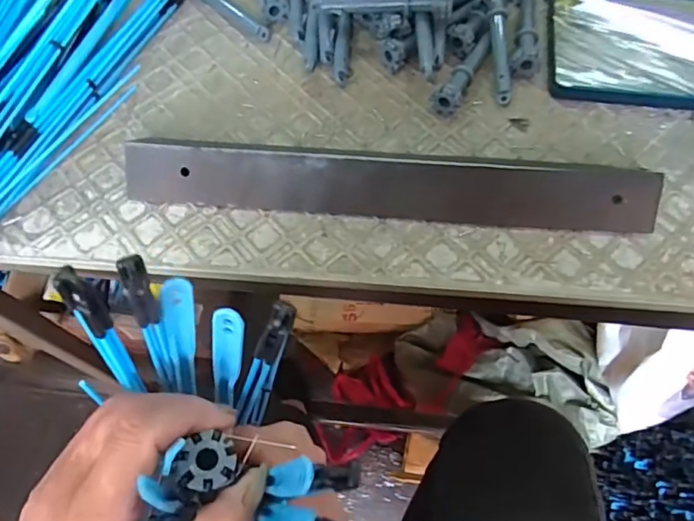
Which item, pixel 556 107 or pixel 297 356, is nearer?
pixel 556 107

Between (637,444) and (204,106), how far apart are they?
0.767 meters

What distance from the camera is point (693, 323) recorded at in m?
0.320

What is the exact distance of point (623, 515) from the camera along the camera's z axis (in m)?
0.789

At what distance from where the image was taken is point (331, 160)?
31.2 cm

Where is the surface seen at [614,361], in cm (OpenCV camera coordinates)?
(38.8, 14.7, 77.8)

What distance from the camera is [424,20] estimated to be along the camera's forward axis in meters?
0.363

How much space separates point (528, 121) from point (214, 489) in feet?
0.957

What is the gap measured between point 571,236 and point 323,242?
0.486 ft

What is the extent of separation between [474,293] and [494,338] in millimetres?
688

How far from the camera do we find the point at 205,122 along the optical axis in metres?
0.359

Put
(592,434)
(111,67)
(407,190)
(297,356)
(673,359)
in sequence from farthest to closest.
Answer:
(297,356), (592,434), (673,359), (111,67), (407,190)

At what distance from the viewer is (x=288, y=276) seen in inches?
12.21

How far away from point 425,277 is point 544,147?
12.3 cm

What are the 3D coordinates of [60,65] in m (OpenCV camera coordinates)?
(-0.183, -0.124, 0.334)

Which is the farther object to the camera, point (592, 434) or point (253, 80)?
point (592, 434)

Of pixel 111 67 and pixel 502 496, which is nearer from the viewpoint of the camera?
pixel 111 67

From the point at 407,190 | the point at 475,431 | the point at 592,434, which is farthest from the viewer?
the point at 592,434

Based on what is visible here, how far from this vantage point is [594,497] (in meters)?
0.455

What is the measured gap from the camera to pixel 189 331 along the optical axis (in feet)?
0.703

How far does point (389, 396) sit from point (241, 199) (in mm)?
741

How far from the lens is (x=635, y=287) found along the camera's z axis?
12.03 inches

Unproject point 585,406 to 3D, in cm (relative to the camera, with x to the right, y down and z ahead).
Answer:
(37.5, 23.1, 84.2)
